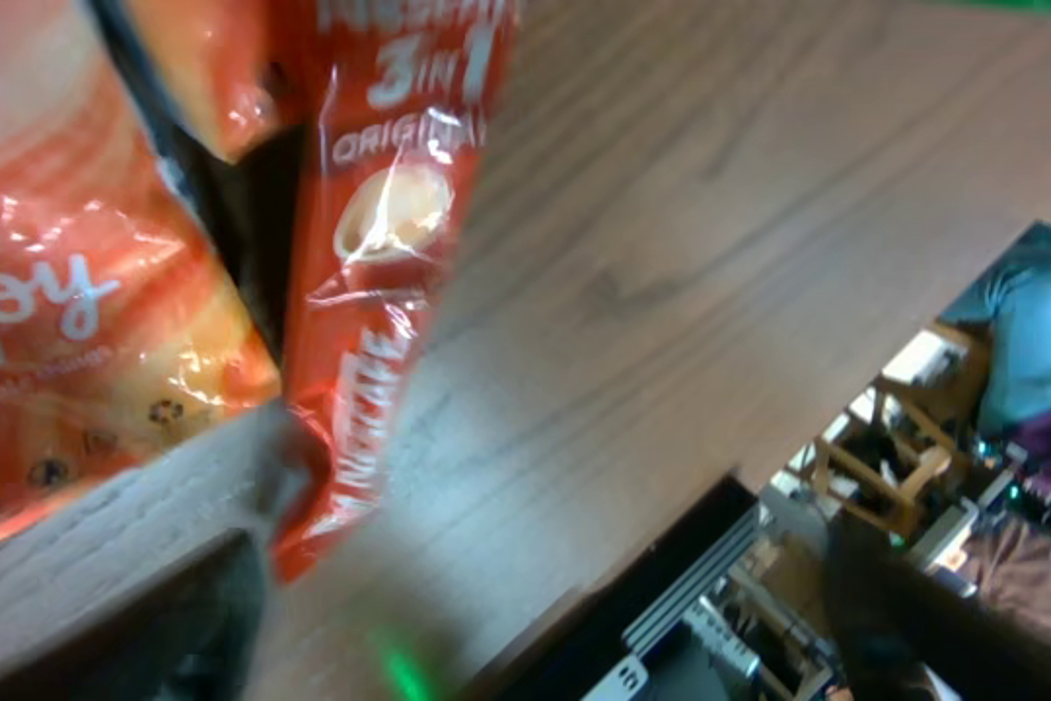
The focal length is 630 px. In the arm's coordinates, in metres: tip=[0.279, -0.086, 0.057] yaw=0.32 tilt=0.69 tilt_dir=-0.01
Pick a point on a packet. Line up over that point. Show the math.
Packet: pixel (92, 353)
Spot straight below the gripper: (385, 411)
Offset right in the image ≈ -0.039 m
Offset up in the image ≈ 0.035 m
Image right, in the arm's axes = (cos(yaw), sin(yaw)) = (cos(0.32), sin(0.32)) = (0.949, 0.315)
Image up, in the arm's axes = (-sin(yaw), cos(yaw)) = (-0.315, 0.949)
Move = offset right × image right + offset up × image up = -0.039 × (0.949, 0.315) + 0.035 × (-0.315, 0.949) = (-0.048, 0.021) m
New position = tip + move = (0.279, -0.086) + (-0.048, 0.021) = (0.231, -0.065) m
Length of the move = √((-0.048)² + 0.021²) = 0.052 m
Lined up before moving (within 0.02 m)? 0.052 ≥ 0.02, so no
